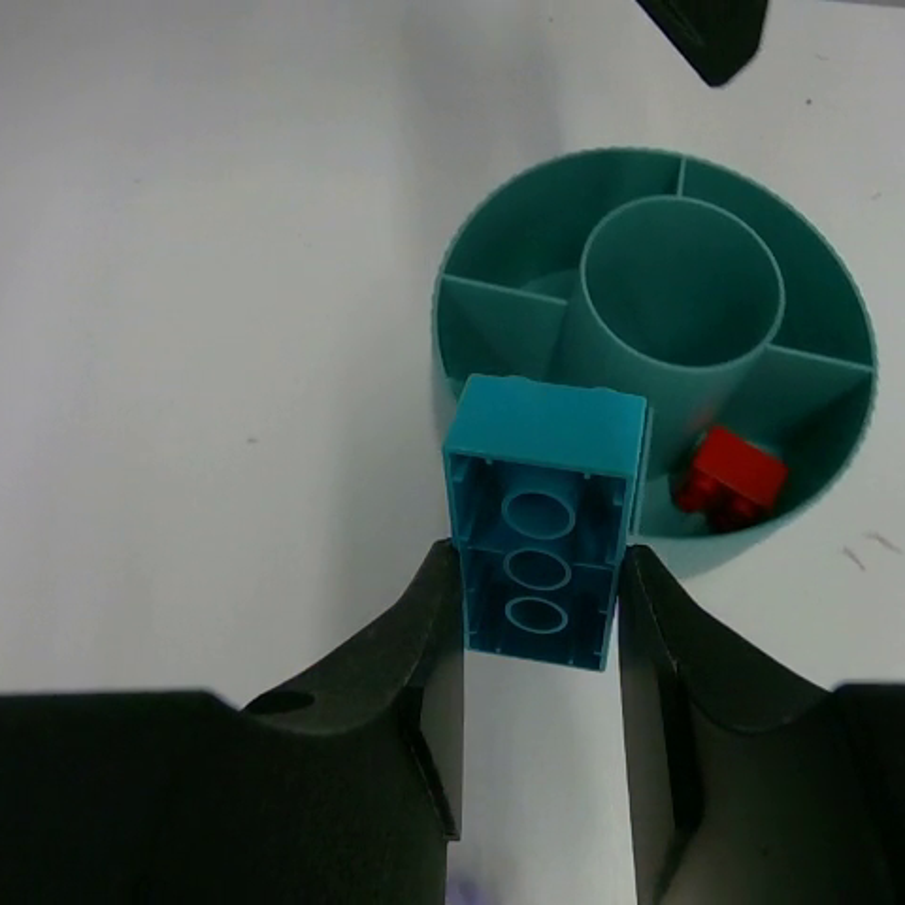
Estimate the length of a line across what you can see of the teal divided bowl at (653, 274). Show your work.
Actual size ≈ 14.8 cm
Edge pixels: (491, 196), (839, 472)
Size in the image = sqrt((839 - 491)^2 + (472 - 196)^2) = 444 px
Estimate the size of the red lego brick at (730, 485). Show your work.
Actual size ≈ 3.2 cm
Edge pixels: (690, 462), (770, 508)
Size in the image = sqrt((770 - 690)^2 + (508 - 462)^2) = 92 px
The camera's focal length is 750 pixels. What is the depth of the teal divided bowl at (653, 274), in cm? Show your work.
Distance from the camera = focal length * actual size / size in the image = 750 * 14.8 / 444 = 25.0 cm
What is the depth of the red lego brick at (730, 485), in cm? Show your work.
Distance from the camera = focal length * actual size / size in the image = 750 * 3.2 / 92 = 26.1 cm
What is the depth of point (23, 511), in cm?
28.2
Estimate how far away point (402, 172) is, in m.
0.366
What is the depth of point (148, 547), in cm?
28.3
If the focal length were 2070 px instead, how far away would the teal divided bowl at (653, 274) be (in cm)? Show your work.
Distance from the camera = focal length * actual size / size in the image = 2070 * 14.8 / 444 = 69.0 cm
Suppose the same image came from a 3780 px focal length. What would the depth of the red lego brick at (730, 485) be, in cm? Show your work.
Distance from the camera = focal length * actual size / size in the image = 3780 * 3.2 / 92 = 131.5 cm
